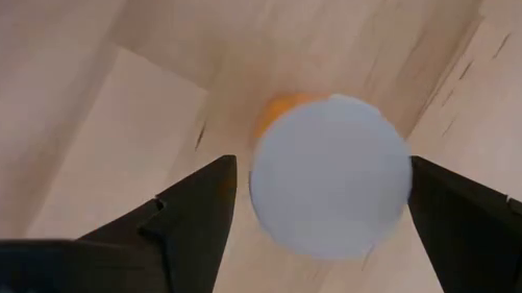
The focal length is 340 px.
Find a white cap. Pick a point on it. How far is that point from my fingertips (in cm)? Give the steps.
Where the fingertips would meet: pixel (325, 167), depth ≈ 10.9 cm
White cap: pixel (330, 174), depth ≈ 8.5 cm
Forward = object depth − fingertip depth = 8.5 − 10.9 = -2.4 cm
Right of the fingertips ≈ -0.1 cm
Down from the fingertips ≈ -0.2 cm
Distance = √(forward² + right² + down²) = √((-2.4)² + (-0.1)² + (-0.2)²) = 2.4 cm
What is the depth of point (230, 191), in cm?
9.6
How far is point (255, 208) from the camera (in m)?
0.08
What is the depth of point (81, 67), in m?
0.13
